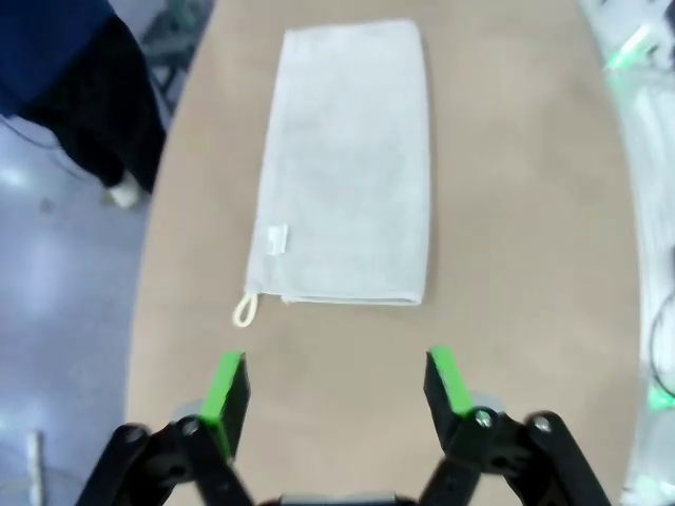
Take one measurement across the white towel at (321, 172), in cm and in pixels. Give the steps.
True size ≈ 18.5 cm
Endpoints: (262, 171), (428, 175)
Size in the image = √((428 - 262)² + (175 - 171)²) = 166 px
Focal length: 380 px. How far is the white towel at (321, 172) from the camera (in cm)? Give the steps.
Distance from the camera = focal length × true size / size in the image = 380 × 18.5 / 166 = 42.3 cm
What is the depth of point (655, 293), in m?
0.475
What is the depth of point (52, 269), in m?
1.426
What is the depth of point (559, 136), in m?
0.399
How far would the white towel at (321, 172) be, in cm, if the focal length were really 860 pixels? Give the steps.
Distance from the camera = focal length × true size / size in the image = 860 × 18.5 / 166 = 95.8 cm
